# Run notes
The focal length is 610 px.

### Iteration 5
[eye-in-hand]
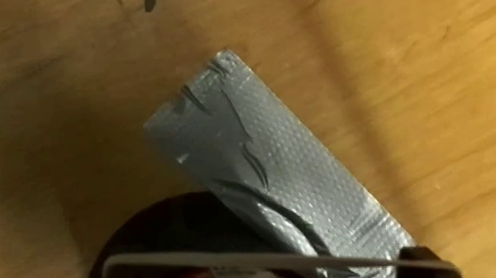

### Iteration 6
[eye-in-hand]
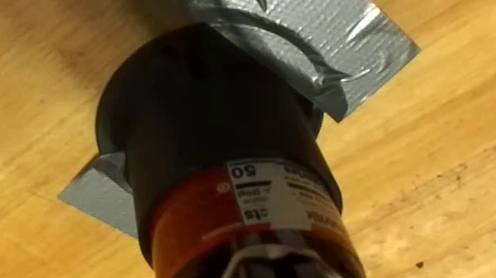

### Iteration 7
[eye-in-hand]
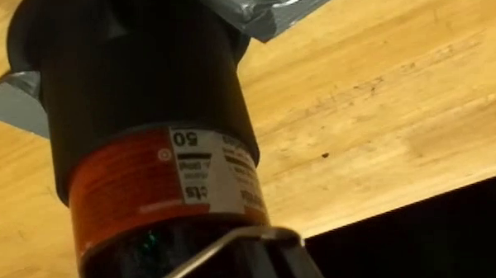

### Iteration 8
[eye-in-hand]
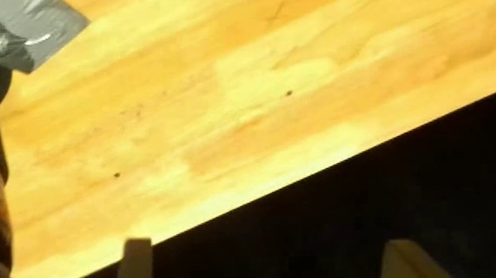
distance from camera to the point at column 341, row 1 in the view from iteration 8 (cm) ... 39.9
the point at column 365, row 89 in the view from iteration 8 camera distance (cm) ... 50.2
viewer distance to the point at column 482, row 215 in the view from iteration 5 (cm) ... 27.4
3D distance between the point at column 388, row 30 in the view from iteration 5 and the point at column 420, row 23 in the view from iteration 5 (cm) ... 1.3
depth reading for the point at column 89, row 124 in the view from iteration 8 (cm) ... 39.4
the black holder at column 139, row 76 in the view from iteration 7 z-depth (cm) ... 21.7
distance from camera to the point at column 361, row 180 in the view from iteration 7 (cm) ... 46.9
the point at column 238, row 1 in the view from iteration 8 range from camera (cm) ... 36.0
